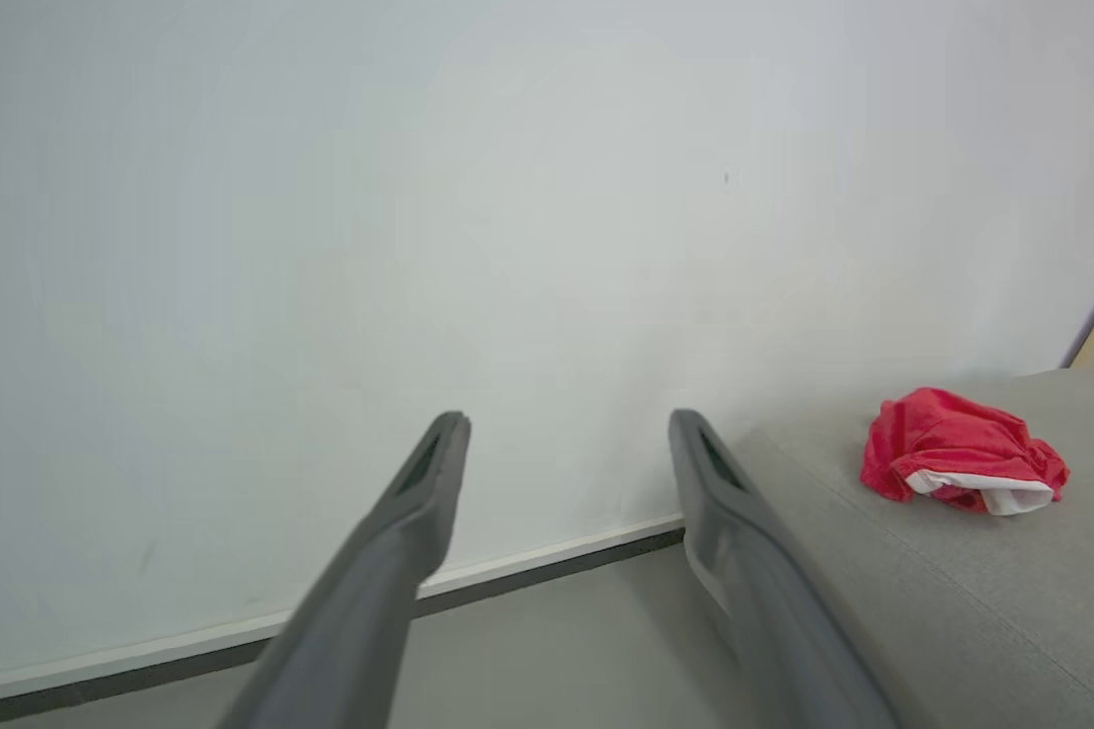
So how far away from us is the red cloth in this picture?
About 44.5 cm

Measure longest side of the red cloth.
About 20.1 cm

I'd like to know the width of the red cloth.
About 10.6 cm

